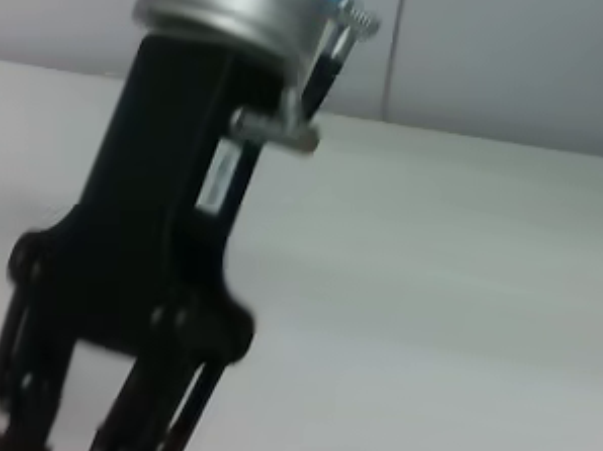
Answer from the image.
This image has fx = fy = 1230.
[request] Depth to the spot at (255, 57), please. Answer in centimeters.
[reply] 33.4 cm.
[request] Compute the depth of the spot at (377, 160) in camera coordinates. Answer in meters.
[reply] 0.755 m.
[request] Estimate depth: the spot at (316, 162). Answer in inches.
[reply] 29.0 in.
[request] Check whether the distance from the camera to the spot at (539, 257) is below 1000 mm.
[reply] Yes.
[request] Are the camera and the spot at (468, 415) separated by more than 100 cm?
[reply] No.
